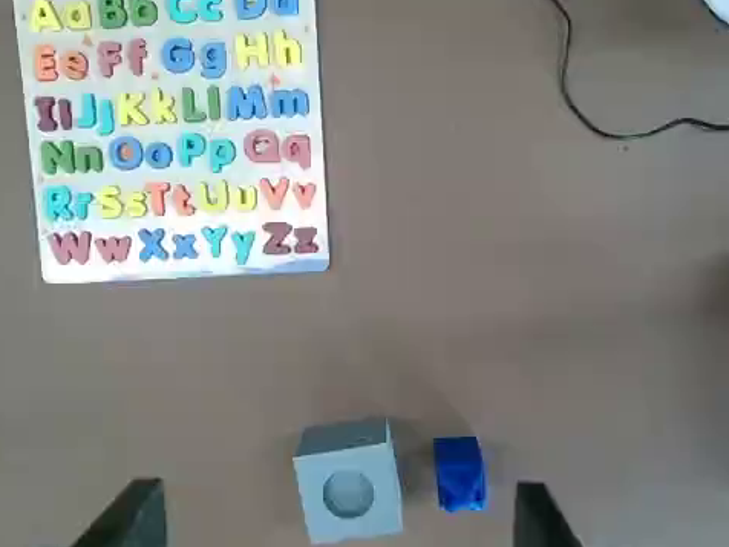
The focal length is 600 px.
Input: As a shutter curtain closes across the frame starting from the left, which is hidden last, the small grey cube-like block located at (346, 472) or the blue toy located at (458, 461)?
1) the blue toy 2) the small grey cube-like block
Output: 1)
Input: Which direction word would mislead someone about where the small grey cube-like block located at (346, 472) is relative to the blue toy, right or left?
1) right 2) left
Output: 1)
